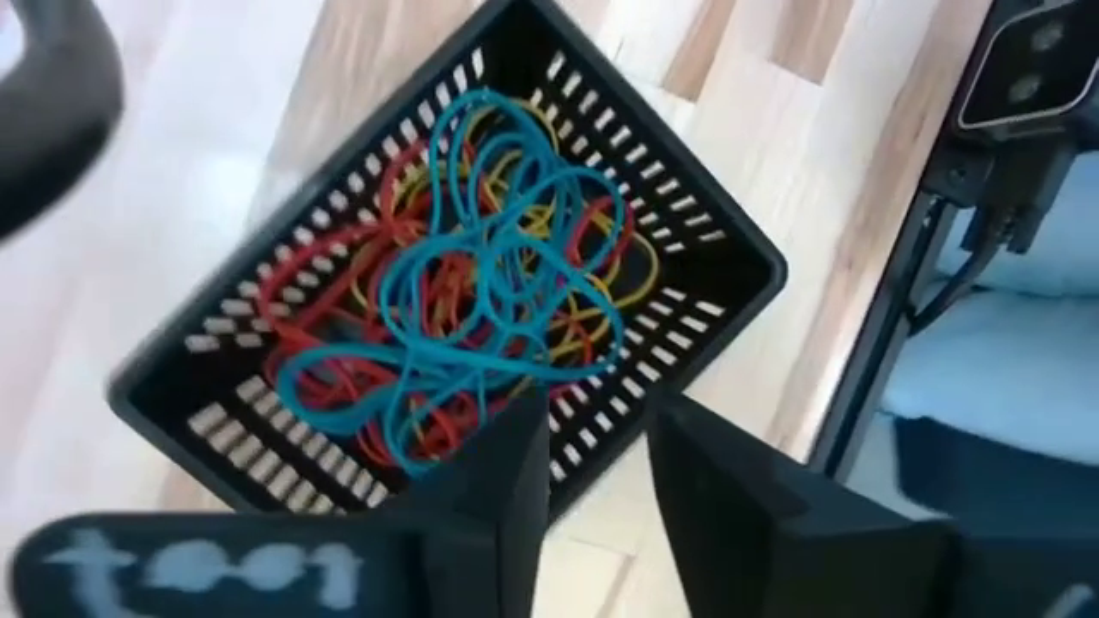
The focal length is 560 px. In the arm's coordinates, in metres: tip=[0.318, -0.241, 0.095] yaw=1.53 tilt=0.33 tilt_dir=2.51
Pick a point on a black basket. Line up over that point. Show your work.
Black basket: pixel (193, 395)
Spot straight below the gripper: (537, 352)
Gap right in the picture ~ -0.099 m
Gap up in the picture ~ -0.006 m
Picture right, in the arm's axes = (cos(yaw), sin(yaw)) = (cos(1.53), sin(1.53)) = (0.041, 0.999)
Picture up, in the arm's axes = (-sin(yaw), cos(yaw)) = (-0.999, 0.041)
Move = gap right * picture right + gap up * picture up = -0.099 * (0.041, 0.999) + (-0.006) * (-0.999, 0.041) = (0.002, -0.099) m
Target = tip + move = (0.318, -0.241) + (0.002, -0.099) = (0.320, -0.340) m
Length of the move = sqrt(0.002**2 + (-0.099)**2) = 0.099 m
Lined up before the move (within 0.02 m)? 0.099 >= 0.02, so no
